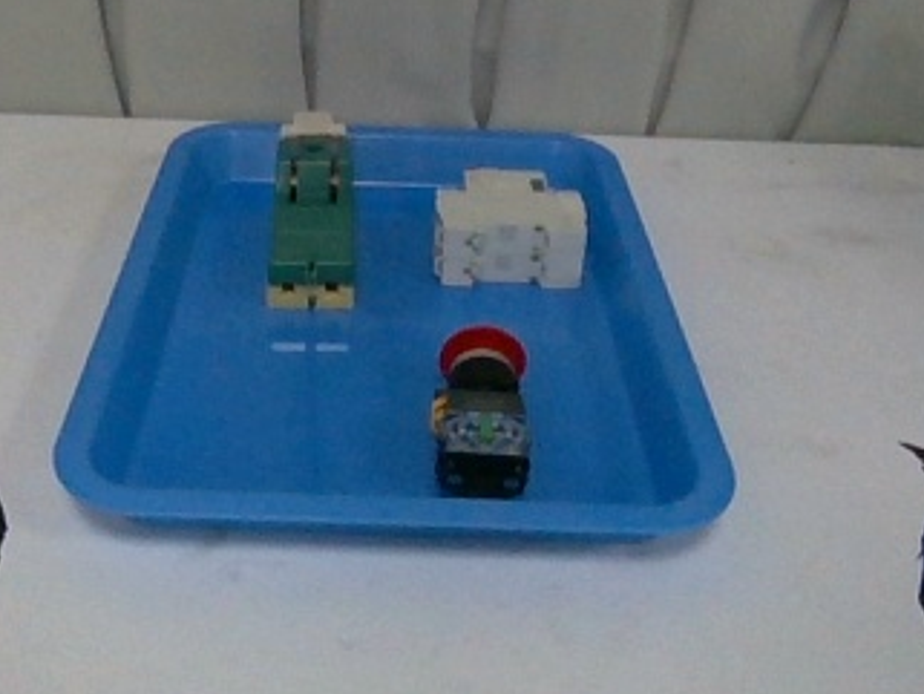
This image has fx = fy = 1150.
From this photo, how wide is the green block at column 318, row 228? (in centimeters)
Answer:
4.3
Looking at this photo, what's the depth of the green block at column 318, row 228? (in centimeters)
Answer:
58.7
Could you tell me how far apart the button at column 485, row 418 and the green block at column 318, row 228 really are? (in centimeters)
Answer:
16.3
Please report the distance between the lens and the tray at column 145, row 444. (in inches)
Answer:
19.3
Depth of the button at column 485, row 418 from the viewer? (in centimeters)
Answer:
46.1
